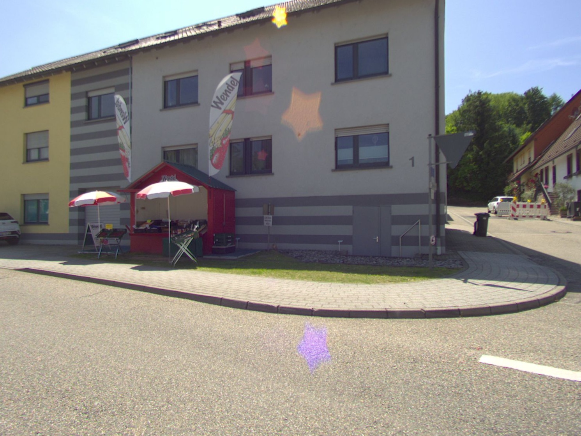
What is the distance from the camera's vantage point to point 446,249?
11.4m

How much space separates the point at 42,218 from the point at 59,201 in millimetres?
1563

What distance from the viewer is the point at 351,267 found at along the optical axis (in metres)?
9.20

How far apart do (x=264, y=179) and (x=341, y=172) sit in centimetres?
270

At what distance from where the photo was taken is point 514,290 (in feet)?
22.3

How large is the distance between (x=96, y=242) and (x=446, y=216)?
11.4m

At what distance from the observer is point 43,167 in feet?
57.1

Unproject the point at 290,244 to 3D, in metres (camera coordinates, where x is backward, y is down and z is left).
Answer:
(-13.04, 0.87, 0.00)

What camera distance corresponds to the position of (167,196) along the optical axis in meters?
10.0

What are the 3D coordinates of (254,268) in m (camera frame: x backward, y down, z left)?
(-9.46, 1.20, 0.90)

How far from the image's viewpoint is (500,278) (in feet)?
25.3

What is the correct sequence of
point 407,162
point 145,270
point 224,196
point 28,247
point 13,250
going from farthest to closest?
point 28,247
point 13,250
point 224,196
point 407,162
point 145,270

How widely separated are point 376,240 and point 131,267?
710cm

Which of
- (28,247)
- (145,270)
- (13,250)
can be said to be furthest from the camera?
(28,247)

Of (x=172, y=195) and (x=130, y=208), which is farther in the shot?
(x=130, y=208)

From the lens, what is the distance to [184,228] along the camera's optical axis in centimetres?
1229

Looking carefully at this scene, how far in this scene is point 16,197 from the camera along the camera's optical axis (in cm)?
1804

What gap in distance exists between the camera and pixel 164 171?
41.4 ft

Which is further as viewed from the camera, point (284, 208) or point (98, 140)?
point (98, 140)

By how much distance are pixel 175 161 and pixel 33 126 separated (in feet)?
27.0

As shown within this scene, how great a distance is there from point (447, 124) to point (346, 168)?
3.12 meters

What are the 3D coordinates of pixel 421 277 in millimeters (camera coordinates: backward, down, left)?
(-8105, 1159, -2645)

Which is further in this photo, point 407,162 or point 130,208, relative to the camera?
point 130,208
